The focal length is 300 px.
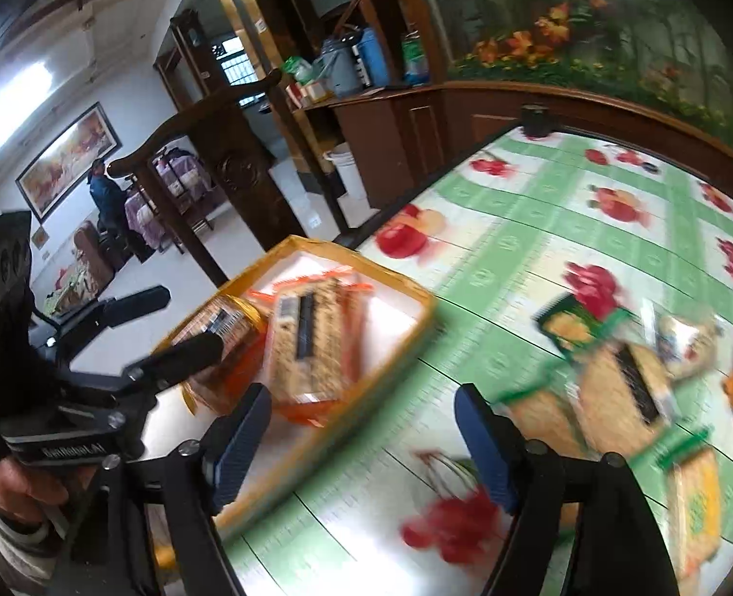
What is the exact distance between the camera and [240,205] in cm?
57.7

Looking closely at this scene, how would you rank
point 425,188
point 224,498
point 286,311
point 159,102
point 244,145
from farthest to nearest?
point 159,102 > point 244,145 > point 425,188 > point 286,311 > point 224,498

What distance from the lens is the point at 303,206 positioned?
7.168 ft

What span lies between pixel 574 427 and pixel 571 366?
4.7cm

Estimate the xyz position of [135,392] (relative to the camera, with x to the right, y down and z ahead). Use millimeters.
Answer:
(-91, 37, 88)

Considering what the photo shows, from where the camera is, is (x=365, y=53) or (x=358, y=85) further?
(x=358, y=85)

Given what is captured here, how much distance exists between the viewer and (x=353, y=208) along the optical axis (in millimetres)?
1904

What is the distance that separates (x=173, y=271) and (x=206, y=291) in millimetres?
796

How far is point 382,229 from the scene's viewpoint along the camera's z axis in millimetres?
316

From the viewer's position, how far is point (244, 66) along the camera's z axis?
125.80 inches

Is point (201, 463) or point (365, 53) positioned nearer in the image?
point (201, 463)

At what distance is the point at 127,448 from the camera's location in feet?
0.221

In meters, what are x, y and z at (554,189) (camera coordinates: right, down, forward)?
(0.238, -0.138, 0.307)

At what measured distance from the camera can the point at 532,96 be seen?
32.26 inches

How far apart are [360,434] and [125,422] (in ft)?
0.494

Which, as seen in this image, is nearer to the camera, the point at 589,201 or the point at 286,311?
the point at 286,311

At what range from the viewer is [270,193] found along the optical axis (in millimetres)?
613

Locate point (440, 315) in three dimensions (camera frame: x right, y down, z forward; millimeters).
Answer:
(59, 14, 237)

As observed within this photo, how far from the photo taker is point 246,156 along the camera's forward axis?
56.4cm

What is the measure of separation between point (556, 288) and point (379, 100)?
1.295 meters

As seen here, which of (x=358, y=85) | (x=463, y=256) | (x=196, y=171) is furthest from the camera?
(x=196, y=171)

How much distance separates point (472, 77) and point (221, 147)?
1.074 metres

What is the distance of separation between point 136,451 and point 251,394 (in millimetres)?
51
